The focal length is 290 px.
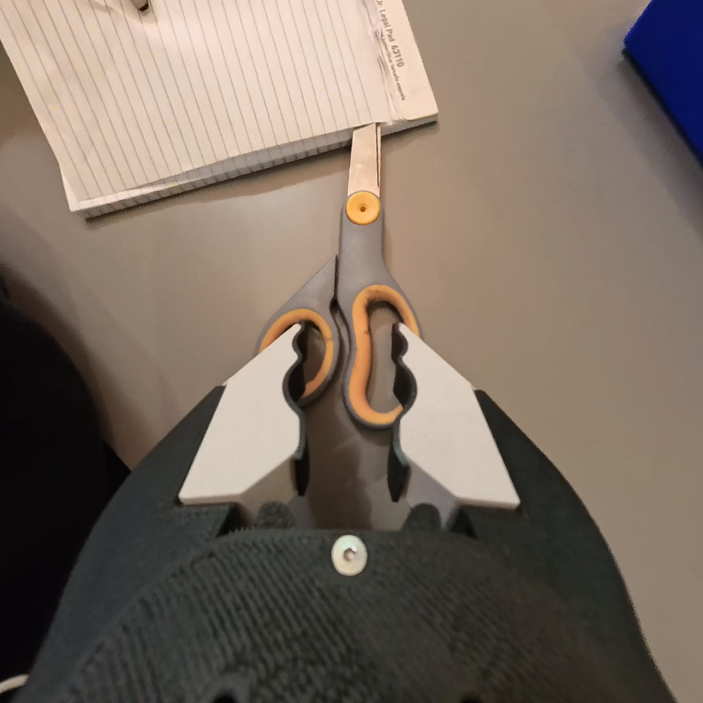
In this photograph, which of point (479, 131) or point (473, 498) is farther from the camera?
point (479, 131)

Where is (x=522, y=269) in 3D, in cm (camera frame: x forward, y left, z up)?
(15.8, -9.2, 4.4)

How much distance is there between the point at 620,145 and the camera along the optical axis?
0.17m

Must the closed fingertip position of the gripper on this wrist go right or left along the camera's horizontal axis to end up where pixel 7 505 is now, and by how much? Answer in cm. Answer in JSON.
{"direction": "left", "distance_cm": 13.8}

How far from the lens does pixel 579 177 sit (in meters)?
0.16

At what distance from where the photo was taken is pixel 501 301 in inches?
6.17

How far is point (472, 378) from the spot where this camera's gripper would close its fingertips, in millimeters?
69

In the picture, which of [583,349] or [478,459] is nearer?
[478,459]

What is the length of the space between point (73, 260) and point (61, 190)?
0.134ft

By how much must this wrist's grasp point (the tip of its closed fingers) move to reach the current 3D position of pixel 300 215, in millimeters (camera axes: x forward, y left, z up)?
(7, 27, 59)

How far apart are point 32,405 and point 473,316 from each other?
216 millimetres

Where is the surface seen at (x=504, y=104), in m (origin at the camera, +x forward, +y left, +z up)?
(0.167, -0.087, 0.140)

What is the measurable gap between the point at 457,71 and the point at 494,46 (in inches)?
1.06

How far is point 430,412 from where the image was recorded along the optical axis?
0.274ft

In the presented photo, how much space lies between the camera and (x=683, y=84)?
153 millimetres

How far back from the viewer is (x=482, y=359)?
0.506 ft

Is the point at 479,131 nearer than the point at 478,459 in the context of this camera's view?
No

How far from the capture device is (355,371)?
140mm

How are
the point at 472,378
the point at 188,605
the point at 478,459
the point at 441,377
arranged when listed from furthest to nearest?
the point at 472,378
the point at 441,377
the point at 478,459
the point at 188,605

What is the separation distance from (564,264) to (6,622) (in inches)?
11.53

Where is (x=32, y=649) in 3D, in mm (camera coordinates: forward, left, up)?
(116, 125, -117)

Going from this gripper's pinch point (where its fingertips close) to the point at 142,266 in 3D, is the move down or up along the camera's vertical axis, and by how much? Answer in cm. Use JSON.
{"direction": "up", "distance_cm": 3.1}

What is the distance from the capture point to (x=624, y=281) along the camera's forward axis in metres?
0.16

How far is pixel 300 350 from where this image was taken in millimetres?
124

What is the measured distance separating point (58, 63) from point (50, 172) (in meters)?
0.05

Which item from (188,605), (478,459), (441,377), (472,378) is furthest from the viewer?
(472,378)
